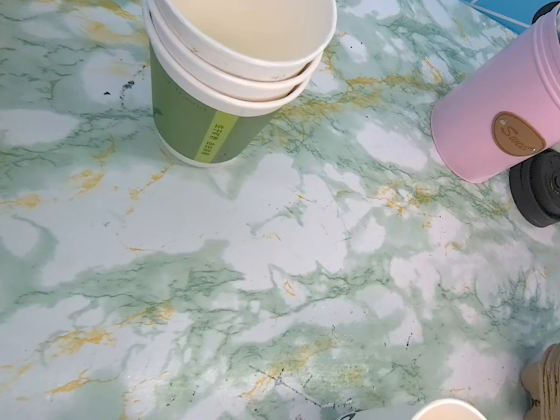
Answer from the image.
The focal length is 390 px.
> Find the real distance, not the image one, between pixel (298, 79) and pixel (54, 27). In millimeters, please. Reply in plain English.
The distance of pixel (298, 79) from pixel (54, 27) is about 192 millimeters.
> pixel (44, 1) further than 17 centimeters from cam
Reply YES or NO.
YES.
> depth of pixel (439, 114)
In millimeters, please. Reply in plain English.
The camera sees pixel (439, 114) at a depth of 407 millimeters.
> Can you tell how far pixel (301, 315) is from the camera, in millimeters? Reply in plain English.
Along the camera's viewing axis, pixel (301, 315) is 305 millimeters out.
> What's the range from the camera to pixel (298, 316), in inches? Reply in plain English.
From the lens, pixel (298, 316) is about 11.9 inches away.
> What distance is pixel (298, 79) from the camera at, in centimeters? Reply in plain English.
The range from the camera to pixel (298, 79) is 21.1 centimeters.
